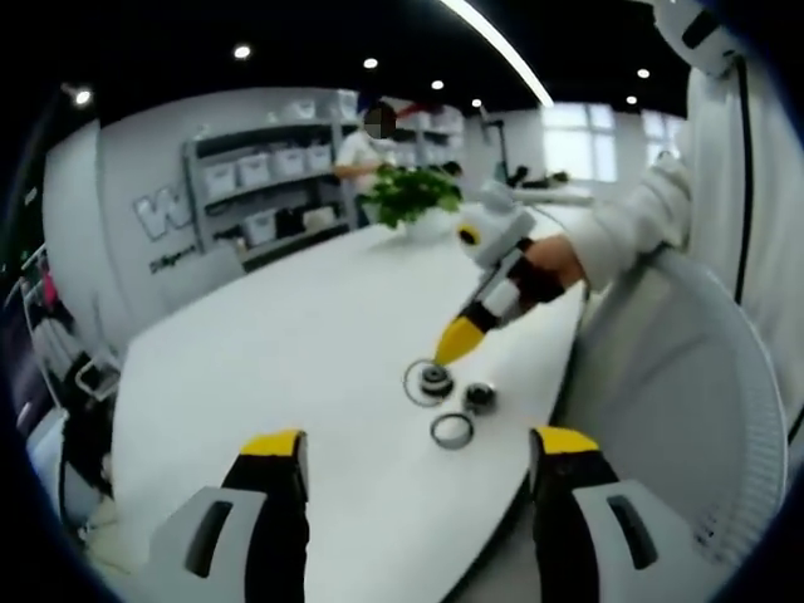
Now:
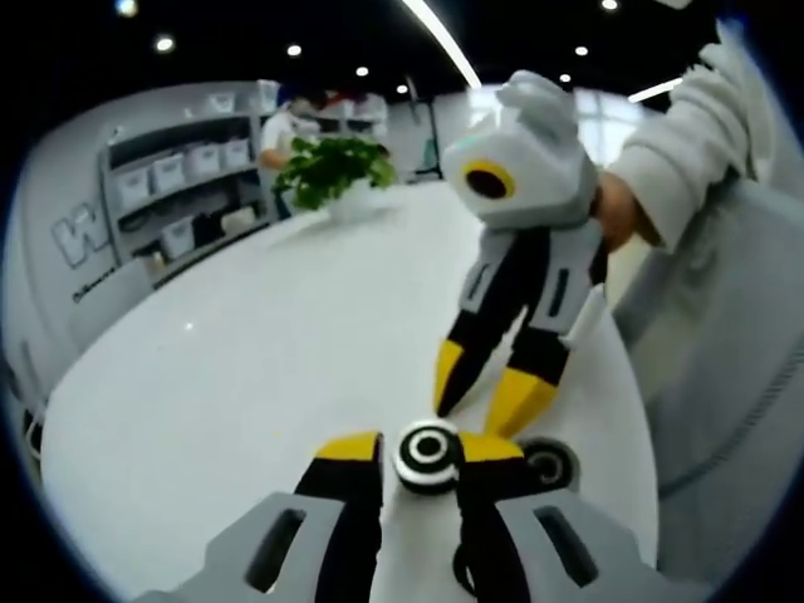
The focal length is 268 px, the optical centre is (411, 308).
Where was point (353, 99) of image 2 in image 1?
[429, 111]
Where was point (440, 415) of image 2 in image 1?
[446, 368]
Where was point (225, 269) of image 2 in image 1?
[317, 268]
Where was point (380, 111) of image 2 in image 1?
[455, 123]
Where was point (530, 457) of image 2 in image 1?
[475, 386]
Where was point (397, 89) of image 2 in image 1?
[472, 103]
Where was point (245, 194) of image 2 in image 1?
[325, 194]
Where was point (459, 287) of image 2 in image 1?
hidden
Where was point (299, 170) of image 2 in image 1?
[381, 196]
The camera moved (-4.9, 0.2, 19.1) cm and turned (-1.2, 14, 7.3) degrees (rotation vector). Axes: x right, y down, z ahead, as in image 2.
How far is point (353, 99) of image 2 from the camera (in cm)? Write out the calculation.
In image 1: (429, 111)
Lens distortion: too large to triangulate
Depth by eye ≈ 302.8 cm
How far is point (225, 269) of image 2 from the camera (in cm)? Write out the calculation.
In image 1: (317, 268)
Lens distortion: too large to triangulate
Depth by eye ≈ 60.3 cm
